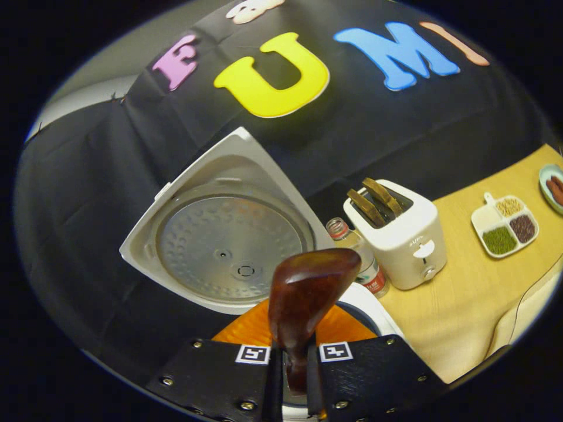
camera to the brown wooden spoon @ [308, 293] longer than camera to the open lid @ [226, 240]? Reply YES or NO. NO
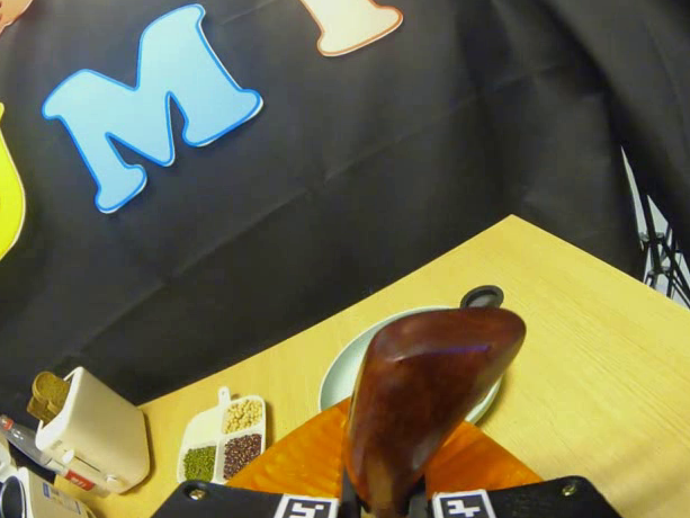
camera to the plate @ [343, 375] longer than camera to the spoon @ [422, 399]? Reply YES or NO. YES
